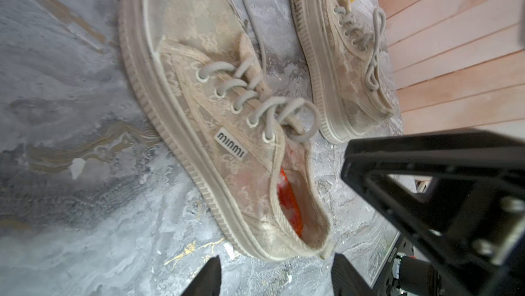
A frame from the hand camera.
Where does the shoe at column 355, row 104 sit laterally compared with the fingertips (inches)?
right: 3.9 in

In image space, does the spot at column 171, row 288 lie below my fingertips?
yes

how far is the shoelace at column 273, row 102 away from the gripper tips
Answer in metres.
0.093 m

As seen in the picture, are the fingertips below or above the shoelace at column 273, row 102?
below

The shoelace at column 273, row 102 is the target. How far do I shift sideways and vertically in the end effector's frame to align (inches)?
left: 0.1 in and up: 2.1 in

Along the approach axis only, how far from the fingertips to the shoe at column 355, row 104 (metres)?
0.183 m

